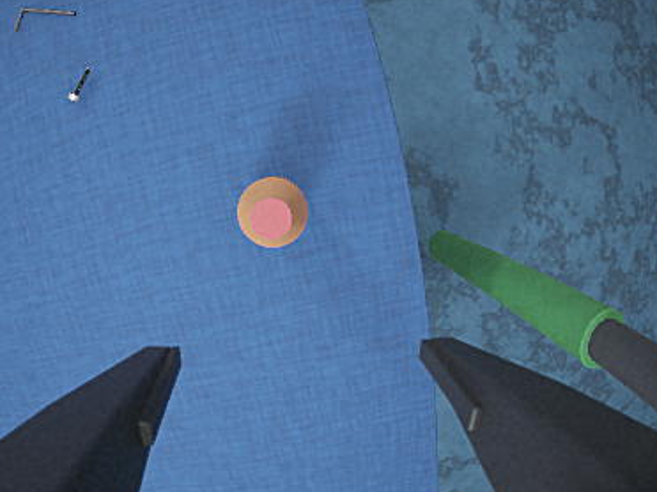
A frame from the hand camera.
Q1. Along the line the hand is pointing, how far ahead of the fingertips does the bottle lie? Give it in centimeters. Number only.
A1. 19.3

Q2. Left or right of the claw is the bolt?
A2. left

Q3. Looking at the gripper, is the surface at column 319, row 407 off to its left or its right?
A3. right

